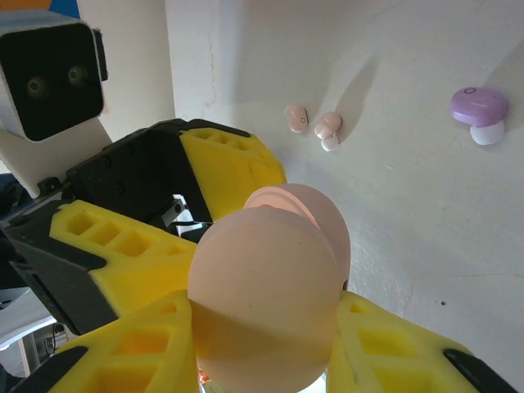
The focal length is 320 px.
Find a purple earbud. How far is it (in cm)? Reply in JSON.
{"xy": [477, 106], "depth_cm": 13.3}
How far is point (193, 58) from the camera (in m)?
0.458
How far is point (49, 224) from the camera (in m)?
0.112
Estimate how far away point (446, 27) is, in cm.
15.0
